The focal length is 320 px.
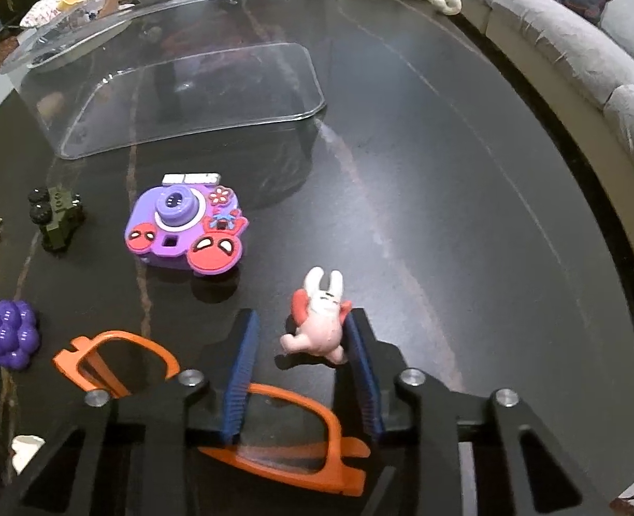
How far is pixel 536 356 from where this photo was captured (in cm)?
12.3

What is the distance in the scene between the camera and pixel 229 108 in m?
0.179

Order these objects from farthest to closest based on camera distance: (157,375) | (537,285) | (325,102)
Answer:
(325,102) → (537,285) → (157,375)

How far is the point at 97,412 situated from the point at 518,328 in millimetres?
167

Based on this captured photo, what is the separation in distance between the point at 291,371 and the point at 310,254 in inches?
2.15

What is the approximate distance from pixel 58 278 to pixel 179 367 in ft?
0.313

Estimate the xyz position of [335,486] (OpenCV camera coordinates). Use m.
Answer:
(0.007, 0.077, 0.087)

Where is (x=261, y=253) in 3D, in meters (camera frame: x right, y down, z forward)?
(-0.026, -0.002, 0.148)

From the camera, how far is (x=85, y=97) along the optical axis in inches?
5.56

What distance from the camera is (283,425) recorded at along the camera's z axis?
112 mm

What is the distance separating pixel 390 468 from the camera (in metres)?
0.104

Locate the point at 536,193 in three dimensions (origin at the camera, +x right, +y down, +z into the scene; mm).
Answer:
(148, -40, 173)

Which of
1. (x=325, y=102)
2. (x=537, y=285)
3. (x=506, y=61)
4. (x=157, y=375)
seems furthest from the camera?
(x=506, y=61)

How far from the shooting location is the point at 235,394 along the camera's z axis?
0.075m

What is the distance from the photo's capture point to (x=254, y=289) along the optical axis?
0.140 meters

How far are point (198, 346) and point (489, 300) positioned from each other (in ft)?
0.446

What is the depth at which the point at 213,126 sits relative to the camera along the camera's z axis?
0.617ft

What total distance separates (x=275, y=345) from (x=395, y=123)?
16.1cm

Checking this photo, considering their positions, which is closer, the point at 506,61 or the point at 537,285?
the point at 537,285

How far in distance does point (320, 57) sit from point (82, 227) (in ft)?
0.579

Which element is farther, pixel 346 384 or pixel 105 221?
pixel 105 221

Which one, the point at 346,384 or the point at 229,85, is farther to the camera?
the point at 229,85

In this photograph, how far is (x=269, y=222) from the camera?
0.157m
